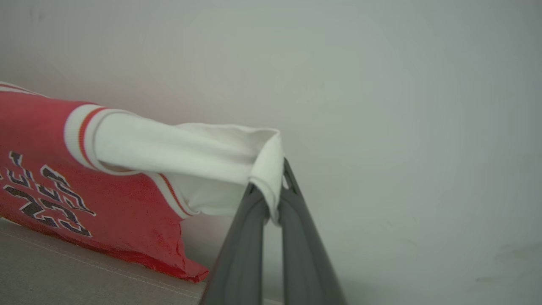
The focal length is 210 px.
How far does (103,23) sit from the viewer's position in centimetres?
20.0

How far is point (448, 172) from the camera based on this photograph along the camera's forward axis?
25.8 cm

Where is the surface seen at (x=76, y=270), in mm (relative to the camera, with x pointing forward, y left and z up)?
(260, 258, -161)

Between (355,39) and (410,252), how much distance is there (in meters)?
0.36

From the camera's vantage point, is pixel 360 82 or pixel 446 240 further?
pixel 446 240

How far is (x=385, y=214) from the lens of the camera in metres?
0.30

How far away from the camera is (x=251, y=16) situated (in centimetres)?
18.8

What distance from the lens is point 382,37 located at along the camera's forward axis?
0.19 metres

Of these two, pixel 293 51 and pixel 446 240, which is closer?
pixel 293 51

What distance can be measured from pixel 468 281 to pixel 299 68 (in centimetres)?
55.5

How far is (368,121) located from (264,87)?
0.12m

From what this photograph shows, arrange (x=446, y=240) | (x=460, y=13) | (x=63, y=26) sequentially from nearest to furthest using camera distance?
(x=460, y=13)
(x=63, y=26)
(x=446, y=240)

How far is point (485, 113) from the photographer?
21.6cm

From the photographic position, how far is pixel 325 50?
0.20 metres

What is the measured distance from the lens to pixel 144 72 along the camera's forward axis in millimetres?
222

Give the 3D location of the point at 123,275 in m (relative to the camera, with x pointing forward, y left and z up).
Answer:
(0.278, 0.203, -0.175)

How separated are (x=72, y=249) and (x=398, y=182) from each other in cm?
46.8

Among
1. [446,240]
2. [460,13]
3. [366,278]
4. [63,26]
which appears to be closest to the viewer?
[460,13]

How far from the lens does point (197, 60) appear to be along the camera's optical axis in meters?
0.21

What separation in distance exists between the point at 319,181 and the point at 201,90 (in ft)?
0.61

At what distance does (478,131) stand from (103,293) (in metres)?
0.49

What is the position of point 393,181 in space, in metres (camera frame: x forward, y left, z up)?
(0.270, -0.164, -0.041)

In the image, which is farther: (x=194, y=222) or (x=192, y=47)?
(x=194, y=222)
